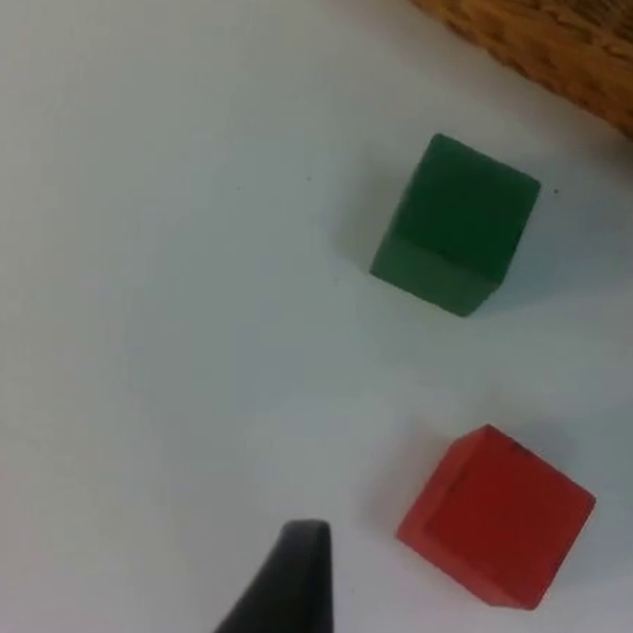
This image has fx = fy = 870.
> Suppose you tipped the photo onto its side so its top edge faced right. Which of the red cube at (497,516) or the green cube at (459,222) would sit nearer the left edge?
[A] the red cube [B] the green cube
A
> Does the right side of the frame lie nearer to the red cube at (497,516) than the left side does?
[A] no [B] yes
B
